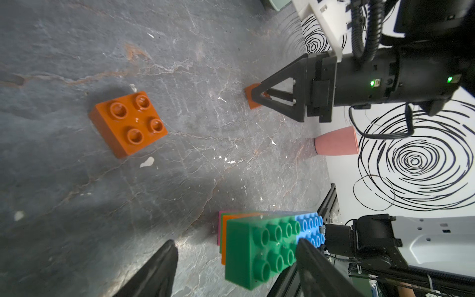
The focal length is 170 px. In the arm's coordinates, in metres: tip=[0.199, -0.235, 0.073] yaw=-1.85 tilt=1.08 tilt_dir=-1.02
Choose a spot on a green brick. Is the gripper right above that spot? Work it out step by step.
Green brick: pixel (259, 251)
Spot straight below the gripper: (235, 244)
Gap right in the picture ≈ 0.010 m
Gap up in the picture ≈ -0.005 m
Picture right, in the arm's axes = (cos(yaw), sin(yaw)) = (cos(-1.85), sin(-1.85)) = (-0.276, -0.961)
Picture up, in the arm's axes = (-sin(yaw), cos(yaw)) = (0.961, -0.276)
Move = gap right * picture right + gap up * picture up = 0.010 * (-0.276, -0.961) + (-0.005) * (0.961, -0.276) = (-0.008, -0.008) m
New position = tip + move = (0.199, -0.235) + (-0.008, -0.008) = (0.191, -0.243) m
Length of the move = sqrt((-0.008)^2 + (-0.008)^2) = 0.011 m
Lined up (within 0.02 m)? 0.011 < 0.02, so yes
